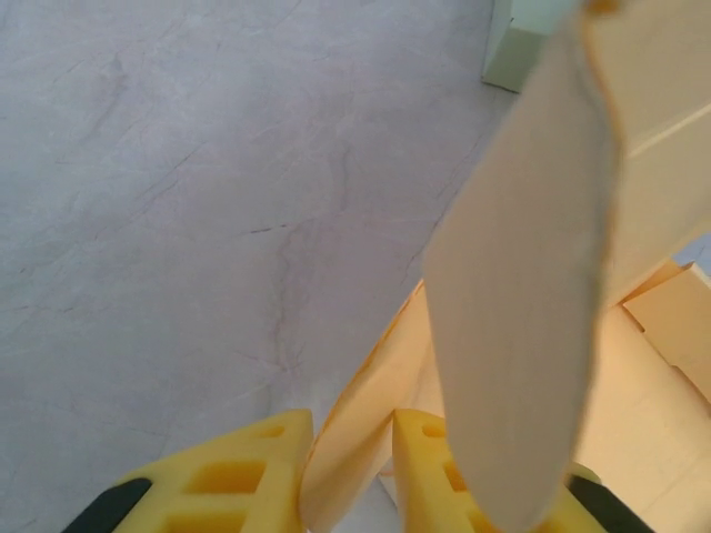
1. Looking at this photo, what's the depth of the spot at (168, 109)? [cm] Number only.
23.8
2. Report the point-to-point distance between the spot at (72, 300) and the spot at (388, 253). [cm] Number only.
14.6
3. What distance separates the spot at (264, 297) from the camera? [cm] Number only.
20.1
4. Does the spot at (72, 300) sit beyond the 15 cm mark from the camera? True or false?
True.
